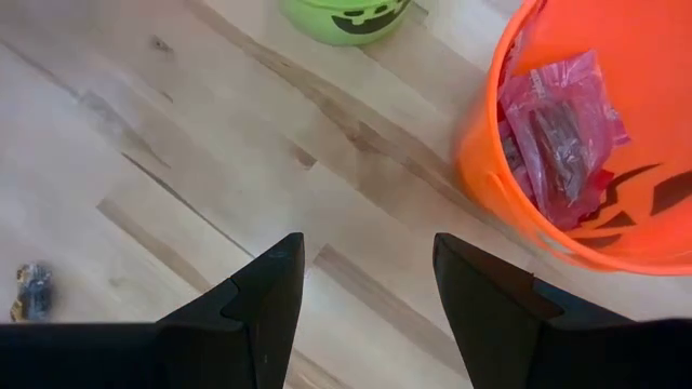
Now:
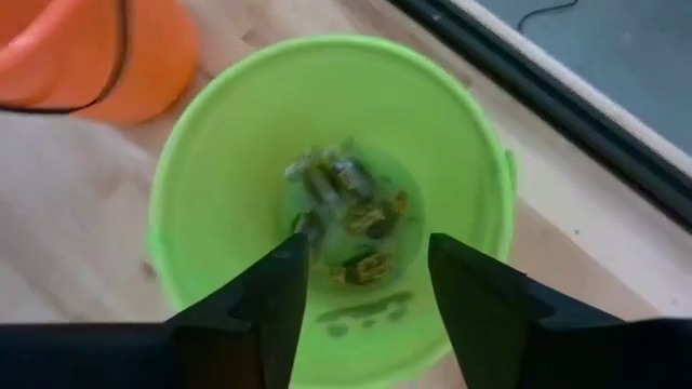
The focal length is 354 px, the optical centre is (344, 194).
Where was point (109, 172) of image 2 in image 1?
out of view
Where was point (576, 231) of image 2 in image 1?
out of view
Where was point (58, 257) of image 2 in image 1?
[60, 41]
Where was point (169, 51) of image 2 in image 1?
out of view
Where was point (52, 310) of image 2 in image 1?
[61, 91]
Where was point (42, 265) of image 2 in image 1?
[43, 50]
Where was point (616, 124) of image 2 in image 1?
out of view
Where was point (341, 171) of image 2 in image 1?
out of view
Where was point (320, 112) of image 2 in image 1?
out of view
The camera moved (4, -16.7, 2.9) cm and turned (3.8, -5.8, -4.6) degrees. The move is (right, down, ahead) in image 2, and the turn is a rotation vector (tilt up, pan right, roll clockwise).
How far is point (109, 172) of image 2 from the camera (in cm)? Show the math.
Same point in image 1: out of view, so can't triangulate
Estimated depth ≈ 27.9 cm
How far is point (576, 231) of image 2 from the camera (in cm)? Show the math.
Same point in image 1: out of view, so can't triangulate
Estimated depth ≈ 23.7 cm
